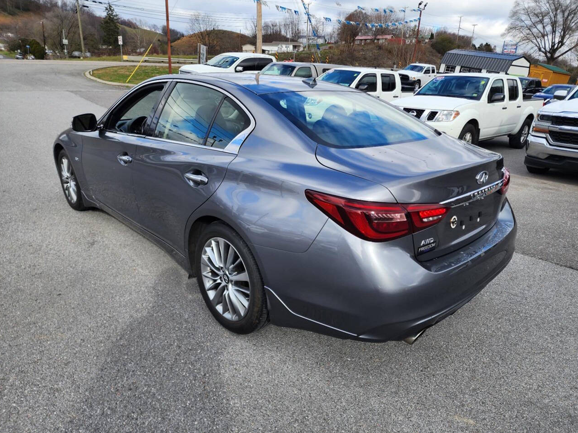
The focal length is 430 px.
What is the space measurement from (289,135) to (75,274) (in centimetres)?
230

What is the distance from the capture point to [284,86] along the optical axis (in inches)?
123

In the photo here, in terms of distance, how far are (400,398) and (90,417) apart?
5.28 feet

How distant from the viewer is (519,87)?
10.5m

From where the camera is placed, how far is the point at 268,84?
121 inches

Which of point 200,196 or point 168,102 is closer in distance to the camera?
point 200,196

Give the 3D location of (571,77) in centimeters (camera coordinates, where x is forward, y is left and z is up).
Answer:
(7262, -4820, 2371)

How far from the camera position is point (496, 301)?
3.31 meters

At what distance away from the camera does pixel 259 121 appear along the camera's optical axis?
2631 mm

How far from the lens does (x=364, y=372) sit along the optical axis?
2.52m

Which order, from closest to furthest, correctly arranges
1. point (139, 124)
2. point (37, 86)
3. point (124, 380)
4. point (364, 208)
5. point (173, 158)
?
point (364, 208) < point (124, 380) < point (173, 158) < point (139, 124) < point (37, 86)

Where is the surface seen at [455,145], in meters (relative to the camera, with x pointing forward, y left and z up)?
(2.87, -1.12, 0.48)

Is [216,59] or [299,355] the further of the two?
[216,59]

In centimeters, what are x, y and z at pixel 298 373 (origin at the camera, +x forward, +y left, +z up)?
(250, -6, -92)

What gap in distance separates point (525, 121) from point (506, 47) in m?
71.6

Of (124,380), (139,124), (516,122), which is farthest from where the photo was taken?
(516,122)

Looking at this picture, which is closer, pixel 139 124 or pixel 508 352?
pixel 508 352

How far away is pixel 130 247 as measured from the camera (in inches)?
163

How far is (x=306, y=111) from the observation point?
279 cm

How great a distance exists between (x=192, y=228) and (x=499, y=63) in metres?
39.1

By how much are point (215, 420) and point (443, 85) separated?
975 cm

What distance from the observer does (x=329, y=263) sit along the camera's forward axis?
210 cm

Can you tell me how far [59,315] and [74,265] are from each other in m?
0.84
